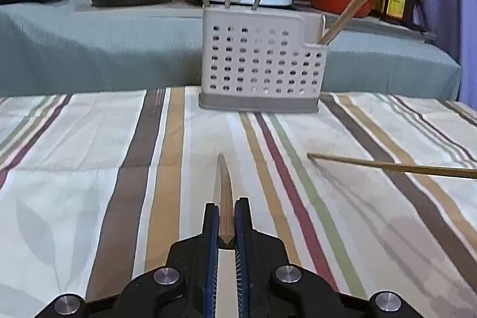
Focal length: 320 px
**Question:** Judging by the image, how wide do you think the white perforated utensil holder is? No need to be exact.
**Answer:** roughly 0.18 m

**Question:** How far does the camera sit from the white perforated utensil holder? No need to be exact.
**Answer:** roughly 0.44 m

